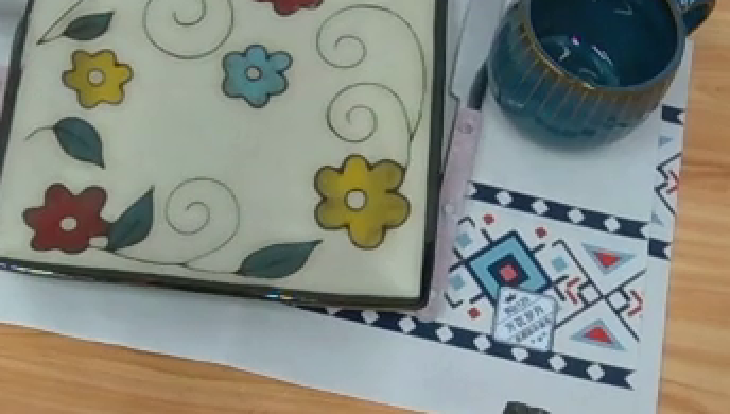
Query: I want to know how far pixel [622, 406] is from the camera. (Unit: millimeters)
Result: about 440 millimeters
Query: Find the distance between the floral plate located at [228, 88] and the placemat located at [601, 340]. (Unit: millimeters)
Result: about 222 millimeters
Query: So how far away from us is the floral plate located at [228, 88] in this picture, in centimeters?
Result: about 46.9 centimeters
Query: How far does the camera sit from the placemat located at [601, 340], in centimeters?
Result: about 45.3 centimeters
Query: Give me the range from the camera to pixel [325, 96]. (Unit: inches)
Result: about 18.7 inches
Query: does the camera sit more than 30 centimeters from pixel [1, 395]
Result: yep
